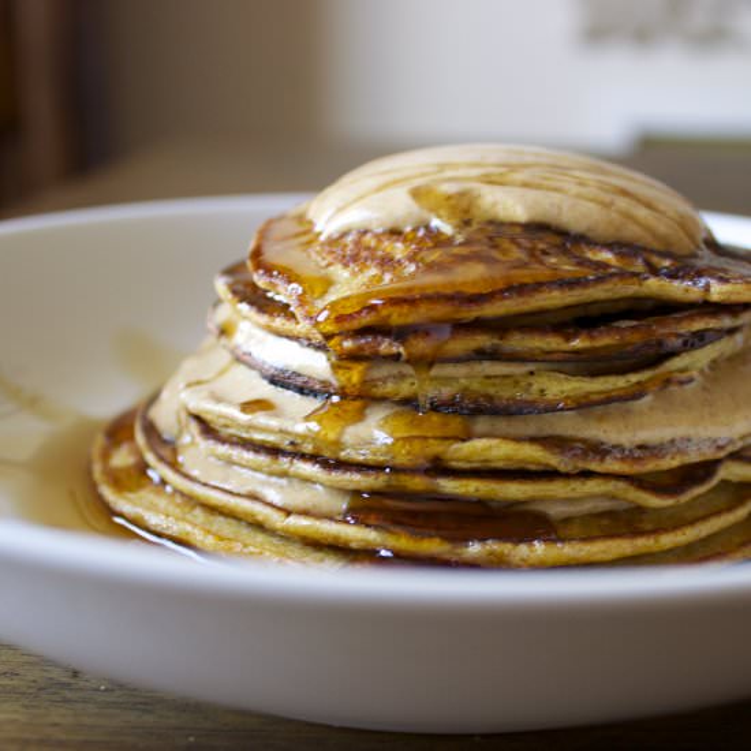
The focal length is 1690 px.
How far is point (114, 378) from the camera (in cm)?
37.8
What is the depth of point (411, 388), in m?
0.268
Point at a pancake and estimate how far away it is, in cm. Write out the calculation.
Location: (182, 508)
Endpoints: (92, 459), (337, 565)
Size in the image = √((337 − 92)² + (565 − 459)²) = 267 px
Actual size ≈ 4.7 cm
Distance from the camera = focal length × actual size ÷ size in the image = 1690 × 4.7 ÷ 267 = 29.7 cm
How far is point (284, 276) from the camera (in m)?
0.276
